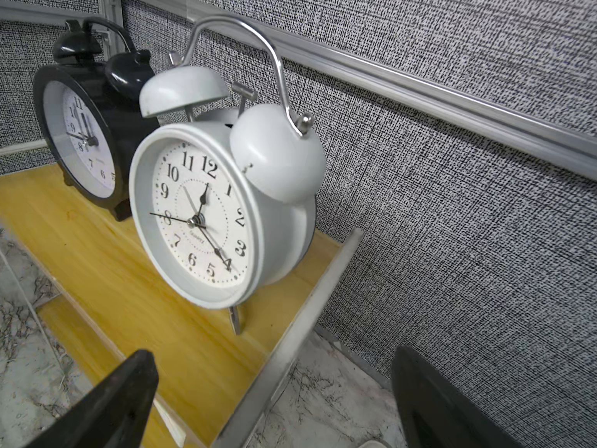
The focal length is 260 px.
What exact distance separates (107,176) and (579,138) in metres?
0.451

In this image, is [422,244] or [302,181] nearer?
[302,181]

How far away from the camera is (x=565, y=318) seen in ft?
1.274

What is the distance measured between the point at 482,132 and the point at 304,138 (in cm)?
30.4

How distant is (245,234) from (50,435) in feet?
0.315

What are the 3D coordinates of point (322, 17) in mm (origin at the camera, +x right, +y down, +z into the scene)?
(34, -297, 398)

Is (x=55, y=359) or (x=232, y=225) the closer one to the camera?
(x=232, y=225)

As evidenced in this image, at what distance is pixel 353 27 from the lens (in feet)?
1.253

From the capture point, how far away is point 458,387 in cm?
50.8

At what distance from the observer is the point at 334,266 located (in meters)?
0.211

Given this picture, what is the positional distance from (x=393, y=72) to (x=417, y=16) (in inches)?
2.79

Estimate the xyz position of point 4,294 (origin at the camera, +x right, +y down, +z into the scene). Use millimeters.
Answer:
(-559, 125, 442)

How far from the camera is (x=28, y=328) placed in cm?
41.8

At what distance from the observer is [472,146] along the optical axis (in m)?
0.365

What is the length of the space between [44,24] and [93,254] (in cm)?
66.9

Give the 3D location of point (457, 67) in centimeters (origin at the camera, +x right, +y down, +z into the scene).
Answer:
(19.6, -18.1, 33.9)

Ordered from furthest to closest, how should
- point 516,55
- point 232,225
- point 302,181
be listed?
1. point 516,55
2. point 232,225
3. point 302,181

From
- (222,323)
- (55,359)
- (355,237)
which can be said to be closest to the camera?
(222,323)

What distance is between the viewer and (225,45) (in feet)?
1.654

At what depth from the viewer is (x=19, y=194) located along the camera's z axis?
0.665ft

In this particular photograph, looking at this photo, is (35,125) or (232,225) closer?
(232,225)

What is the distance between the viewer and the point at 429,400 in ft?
0.276

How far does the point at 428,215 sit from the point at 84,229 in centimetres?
44.2
